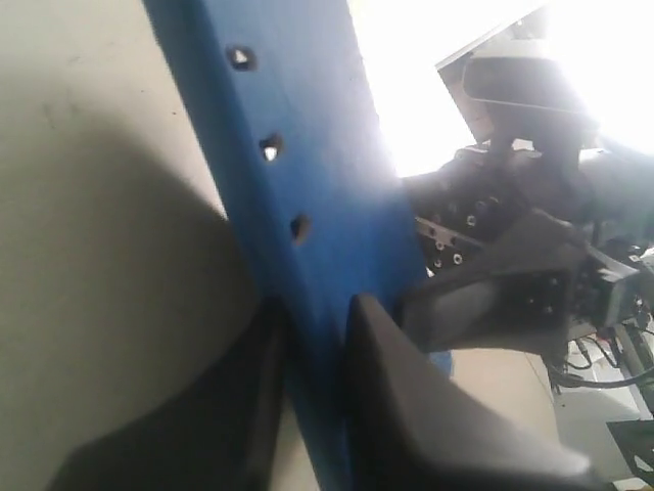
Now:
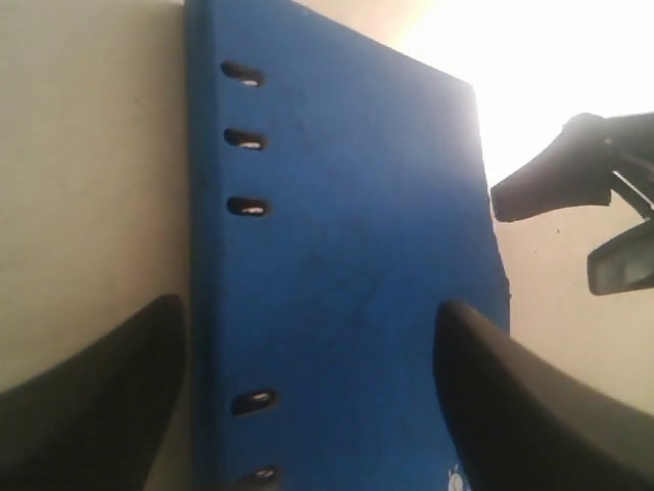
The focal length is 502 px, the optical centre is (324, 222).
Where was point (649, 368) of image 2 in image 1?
[528, 426]
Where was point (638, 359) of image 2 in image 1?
[515, 419]
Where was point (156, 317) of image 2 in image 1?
on the gripper
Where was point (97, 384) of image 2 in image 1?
on the gripper
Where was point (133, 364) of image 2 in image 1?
on the gripper
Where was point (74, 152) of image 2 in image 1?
out of view
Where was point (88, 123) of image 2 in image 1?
out of view
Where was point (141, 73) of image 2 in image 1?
out of view
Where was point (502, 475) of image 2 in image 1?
on the gripper
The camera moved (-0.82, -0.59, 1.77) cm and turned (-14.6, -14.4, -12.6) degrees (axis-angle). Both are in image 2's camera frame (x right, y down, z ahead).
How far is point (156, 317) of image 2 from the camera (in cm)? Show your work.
In image 1: it moves with the camera, so can't triangulate
Depth ~ 10.8 cm
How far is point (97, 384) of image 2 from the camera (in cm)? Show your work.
In image 1: it moves with the camera, so can't triangulate
Depth ~ 8.3 cm
